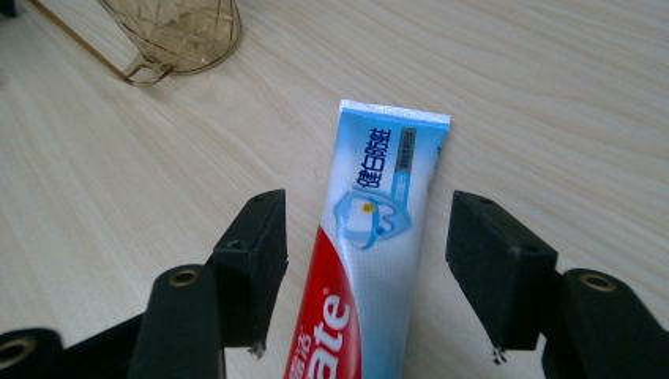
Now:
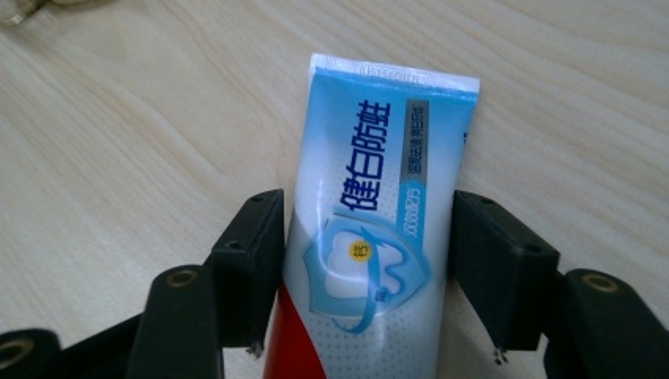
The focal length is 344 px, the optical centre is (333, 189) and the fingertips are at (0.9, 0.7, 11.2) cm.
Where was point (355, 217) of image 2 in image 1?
[366, 190]
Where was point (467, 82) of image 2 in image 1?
[442, 117]
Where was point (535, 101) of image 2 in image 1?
[490, 130]
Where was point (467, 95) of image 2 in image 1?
[442, 125]
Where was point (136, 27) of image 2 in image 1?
[224, 84]
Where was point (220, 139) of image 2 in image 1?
[278, 153]
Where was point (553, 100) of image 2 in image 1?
[502, 130]
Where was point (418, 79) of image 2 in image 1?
[410, 115]
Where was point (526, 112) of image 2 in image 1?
[483, 137]
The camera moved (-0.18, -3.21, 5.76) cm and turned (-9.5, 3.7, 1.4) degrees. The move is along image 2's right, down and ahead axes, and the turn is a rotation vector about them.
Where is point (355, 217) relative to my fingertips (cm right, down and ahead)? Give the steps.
Match in image 1: (366, 190)
Lens distortion: small
Corrected for the turn = (366, 190) rotated by (9.5, -3.7, -1.4) degrees = (343, 132)
Disparity in y = 132 - 217 = -85 px
Pixels from centre = 132 - 189 = -57 px
Depth = (focal length × move down - pixels from centre × move ahead) / disparity = (344 × (-3.21) - (-57) × 5.76) / (-85) = (-1104.24 - (-328.32)) / (-85) = -775.92 / (-85) = 9.1 cm
Right of the camera = (x - centre x) × depth / focal length = (355 - 333) × 9.1 / 344 = 0.6 cm
Down from the camera = (y - centre y) × depth / focal length = (217 - 189) × 9.1 / 344 = 0.7 cm
Offset = (right, down, depth) - fingertips = (0.6, 0.7, 9.1) - (0.9, 0.7, 11.2) = (-0.3, 0.0, -2.1) cm
Between the fingers? yes
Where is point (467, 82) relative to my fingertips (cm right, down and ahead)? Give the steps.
Match in image 1: (442, 117)
Lens distortion: small
Corrected for the turn = (442, 117) rotated by (9.5, -3.7, -1.4) degrees = (420, 54)
Disparity in x = 420 - 467 = -47 px
Pixels from centre = 420 - 333 = 87 px
Depth = (focal length × move right - pixels from centre × move ahead) / disparity = (344 × (-0.18) - 87 × 5.76) / (-47) = (-61.92 - 501.12) / (-47) = -563.04 / (-47) = 12.0 cm
Right of the camera = (x - centre x) × depth / focal length = (467 - 333) × 12.0 / 344 = 4.7 cm
Down from the camera = (y - centre y) × depth / focal length = (82 - 189) × 12.0 / 344 = -3.7 cm
Offset = (right, down, depth) - fingertips = (4.7, -3.7, 12.0) - (0.9, 0.7, 11.2) = (3.8, -4.4, 0.8) cm
Between the fingers? no
